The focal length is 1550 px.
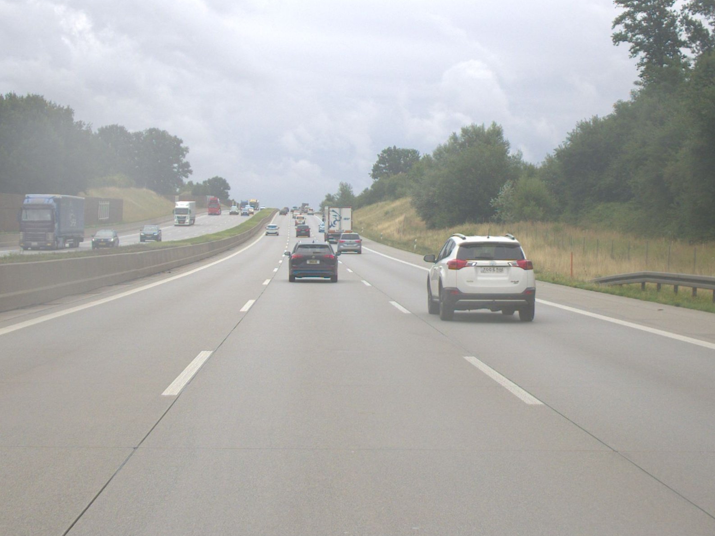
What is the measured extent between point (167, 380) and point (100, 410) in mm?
2858

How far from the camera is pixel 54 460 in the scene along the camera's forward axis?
10622 mm

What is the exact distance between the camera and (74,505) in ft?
29.3

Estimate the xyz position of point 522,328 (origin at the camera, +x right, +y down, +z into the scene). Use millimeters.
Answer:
(2877, 1047, 27006)

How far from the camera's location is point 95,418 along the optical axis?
13020 mm

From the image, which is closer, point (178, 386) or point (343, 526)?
point (343, 526)

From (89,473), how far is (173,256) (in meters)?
57.5

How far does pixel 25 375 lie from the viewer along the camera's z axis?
55.9 feet

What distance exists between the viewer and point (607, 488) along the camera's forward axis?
32.0 feet

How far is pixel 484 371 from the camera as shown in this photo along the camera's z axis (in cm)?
1809

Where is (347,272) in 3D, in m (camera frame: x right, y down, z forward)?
(-0.33, 0.14, 52.18)

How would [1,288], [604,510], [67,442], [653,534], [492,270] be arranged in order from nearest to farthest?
1. [653,534]
2. [604,510]
3. [67,442]
4. [492,270]
5. [1,288]

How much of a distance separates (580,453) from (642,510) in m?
2.46

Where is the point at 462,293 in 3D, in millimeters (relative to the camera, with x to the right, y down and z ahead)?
(1938, 460, 28508)

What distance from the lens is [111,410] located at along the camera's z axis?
44.7 ft

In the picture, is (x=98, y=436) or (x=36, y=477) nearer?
(x=36, y=477)

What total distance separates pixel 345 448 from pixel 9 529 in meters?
3.72

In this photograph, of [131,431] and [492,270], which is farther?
[492,270]

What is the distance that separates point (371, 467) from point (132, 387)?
588 centimetres

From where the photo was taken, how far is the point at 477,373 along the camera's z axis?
17916mm

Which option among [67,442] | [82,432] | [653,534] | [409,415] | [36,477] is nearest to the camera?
[653,534]

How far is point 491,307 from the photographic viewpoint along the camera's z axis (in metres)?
27.9

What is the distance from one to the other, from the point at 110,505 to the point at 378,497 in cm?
161
